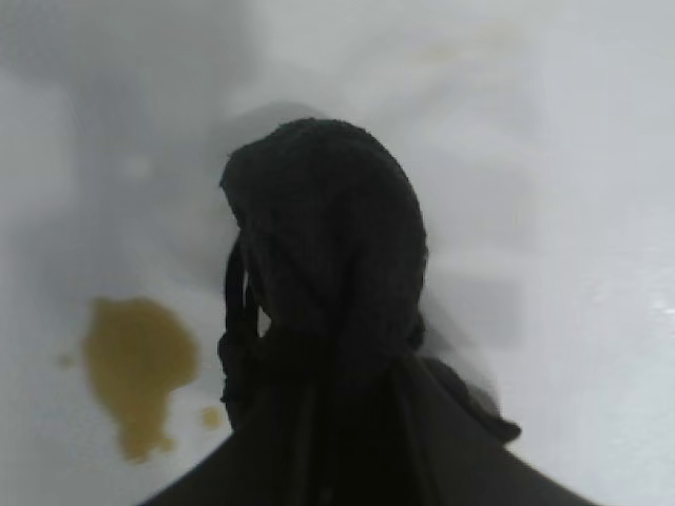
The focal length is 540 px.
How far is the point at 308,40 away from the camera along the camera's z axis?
0.518ft

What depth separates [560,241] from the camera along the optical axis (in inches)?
6.11

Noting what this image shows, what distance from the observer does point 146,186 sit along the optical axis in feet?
0.556

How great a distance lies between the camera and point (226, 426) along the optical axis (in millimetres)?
175

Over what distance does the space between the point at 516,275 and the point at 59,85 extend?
15.0 cm

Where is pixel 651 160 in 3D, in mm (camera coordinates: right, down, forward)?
(85, -22, 150)

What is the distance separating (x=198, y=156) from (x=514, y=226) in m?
0.096

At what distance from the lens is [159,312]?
17.4 centimetres

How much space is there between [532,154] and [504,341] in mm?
55

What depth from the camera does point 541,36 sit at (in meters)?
0.150

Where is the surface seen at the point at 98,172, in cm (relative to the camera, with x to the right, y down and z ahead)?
(-7.6, -2.2, 17.1)

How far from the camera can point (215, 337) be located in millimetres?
172

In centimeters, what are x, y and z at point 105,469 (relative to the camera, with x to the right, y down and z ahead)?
(-7.9, 7.6, 18.3)

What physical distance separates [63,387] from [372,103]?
0.448 feet

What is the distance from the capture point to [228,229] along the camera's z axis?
0.168m

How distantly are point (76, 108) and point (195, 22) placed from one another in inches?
1.82

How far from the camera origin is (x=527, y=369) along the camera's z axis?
0.526ft

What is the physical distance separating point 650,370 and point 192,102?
155mm
